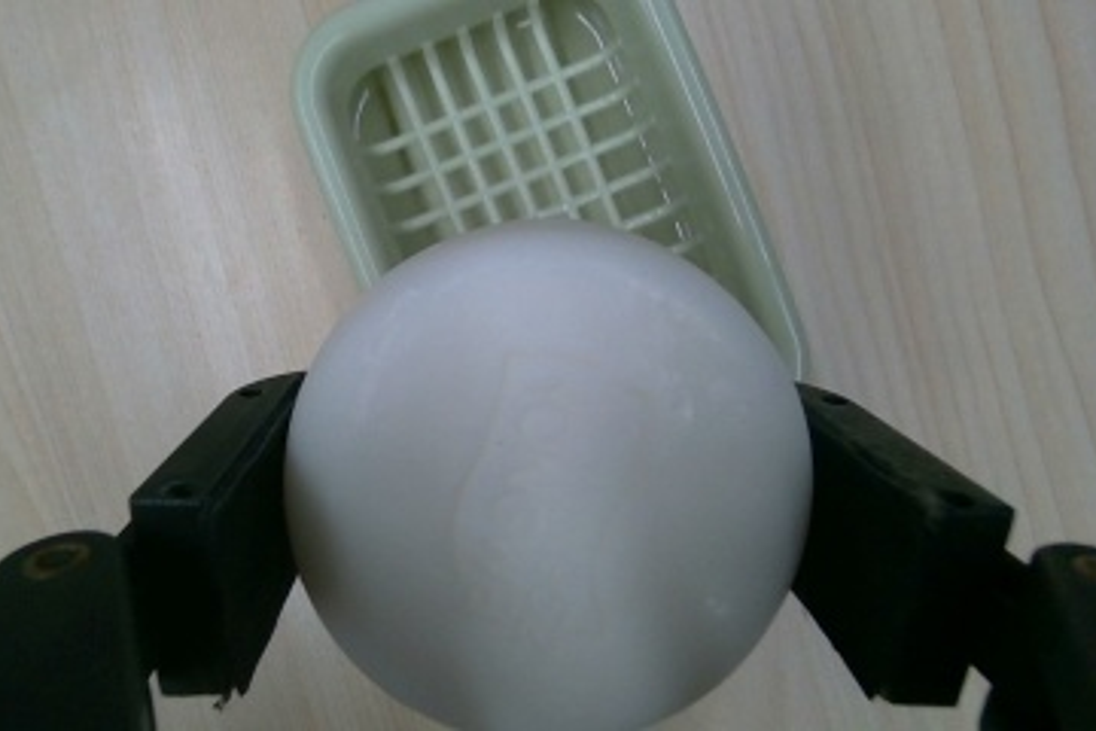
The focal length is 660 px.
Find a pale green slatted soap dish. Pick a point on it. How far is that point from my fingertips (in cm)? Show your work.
Where the fingertips would meet: at (517, 403), depth ≈ 11.2 cm
Pale green slatted soap dish: at (494, 111), depth ≈ 15.9 cm
Ahead = object depth - fingertip depth = 15.9 - 11.2 = 4.7 cm
Right of the fingertips ≈ -0.2 cm
Down from the fingertips ≈ -6.7 cm
Total distance = √(ahead² + right² + down²) = √(4.7² + (-0.2)² + (-6.7)²) = 8.2 cm
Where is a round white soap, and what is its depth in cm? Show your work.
Pixel: (549, 449)
Edge pixels: (287, 476), (808, 476)
Size in pixels = 808 - 287 = 521 px
Real size ≈ 6.0 cm
Depth = focal length × real size / size in pixels = 660 × 6.0 / 521 = 7.6 cm
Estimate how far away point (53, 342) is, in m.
0.179
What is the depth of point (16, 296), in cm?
17.9
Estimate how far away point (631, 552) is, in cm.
7.0
